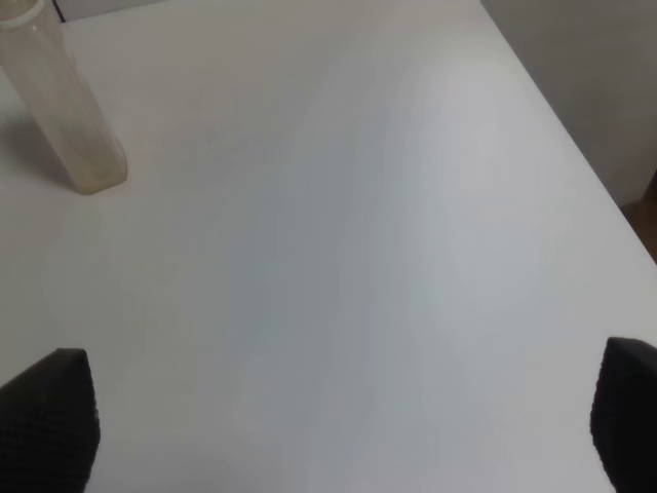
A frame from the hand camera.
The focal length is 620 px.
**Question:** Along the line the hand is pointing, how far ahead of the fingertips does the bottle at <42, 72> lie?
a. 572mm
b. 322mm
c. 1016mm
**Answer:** b

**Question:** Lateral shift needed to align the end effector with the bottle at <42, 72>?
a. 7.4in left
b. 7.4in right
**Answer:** a

